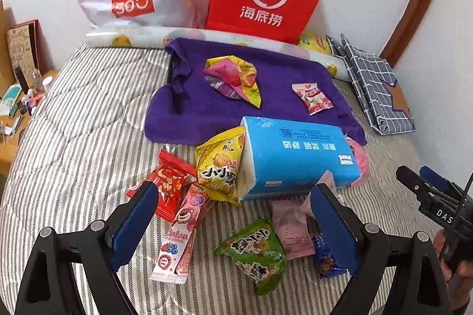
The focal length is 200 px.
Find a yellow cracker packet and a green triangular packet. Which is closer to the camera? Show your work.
Yellow cracker packet: pixel (219, 165), depth: about 20.3 cm
Green triangular packet: pixel (255, 254), depth: about 15.3 cm
Compare the depths: 15.3 < 20.3
Closer: green triangular packet
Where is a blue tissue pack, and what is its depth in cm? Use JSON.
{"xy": [297, 155], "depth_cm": 21.7}
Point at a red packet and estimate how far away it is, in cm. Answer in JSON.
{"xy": [169, 185], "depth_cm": 19.6}
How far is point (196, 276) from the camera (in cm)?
16.3
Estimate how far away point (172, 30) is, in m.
0.354
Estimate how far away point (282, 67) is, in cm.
42.9
